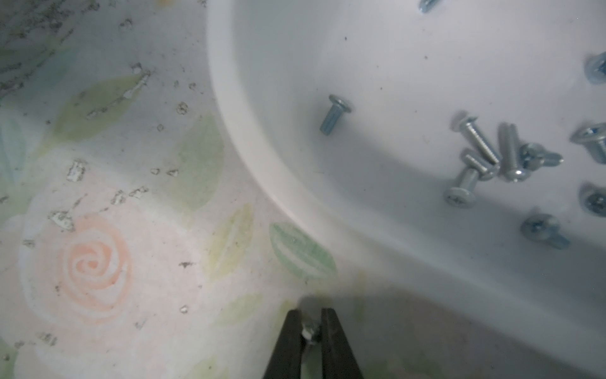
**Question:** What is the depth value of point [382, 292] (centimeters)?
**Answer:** 9.7 centimeters

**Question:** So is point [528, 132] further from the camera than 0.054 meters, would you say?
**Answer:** Yep

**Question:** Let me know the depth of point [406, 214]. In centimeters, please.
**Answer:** 9.8 centimeters

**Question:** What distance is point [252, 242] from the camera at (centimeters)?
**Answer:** 10.4 centimeters

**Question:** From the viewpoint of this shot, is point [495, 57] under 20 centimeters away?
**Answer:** Yep

